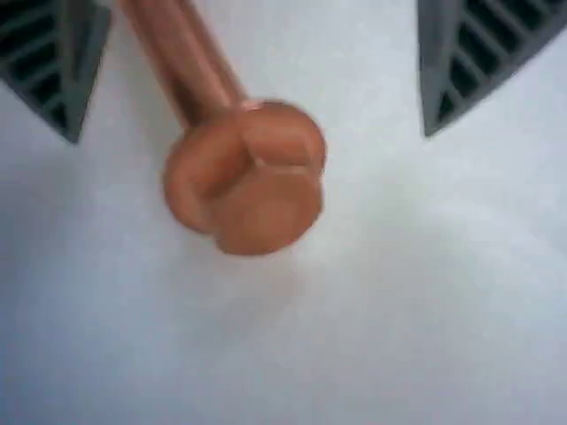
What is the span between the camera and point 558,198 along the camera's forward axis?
0.13 metres

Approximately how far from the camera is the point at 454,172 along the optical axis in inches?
5.26

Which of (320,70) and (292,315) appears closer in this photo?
(320,70)

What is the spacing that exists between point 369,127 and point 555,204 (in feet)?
0.22

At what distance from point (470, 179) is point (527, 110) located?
26mm

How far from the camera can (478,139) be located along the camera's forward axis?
12.7 centimetres

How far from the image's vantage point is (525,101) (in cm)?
12.0

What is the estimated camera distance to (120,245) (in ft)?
0.57

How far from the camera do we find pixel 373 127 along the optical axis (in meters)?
0.13

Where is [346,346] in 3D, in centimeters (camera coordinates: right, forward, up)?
(2.8, 17.9, -6.0)

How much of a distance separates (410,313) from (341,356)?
1.55 inches

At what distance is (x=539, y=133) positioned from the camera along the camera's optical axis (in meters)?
0.12

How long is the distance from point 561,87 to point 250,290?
131 millimetres

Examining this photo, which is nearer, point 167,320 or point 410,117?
point 410,117

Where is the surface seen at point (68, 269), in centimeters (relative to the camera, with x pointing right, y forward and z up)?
(-9.8, 18.5, -2.6)

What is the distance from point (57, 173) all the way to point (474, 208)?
0.16 m

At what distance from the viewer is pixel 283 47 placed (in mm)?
124

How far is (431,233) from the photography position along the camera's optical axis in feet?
0.48

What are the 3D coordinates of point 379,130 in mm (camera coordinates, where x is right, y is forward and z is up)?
(32, 131, 27)

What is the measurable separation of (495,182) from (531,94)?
0.03 meters

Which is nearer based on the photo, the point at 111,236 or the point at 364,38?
the point at 364,38
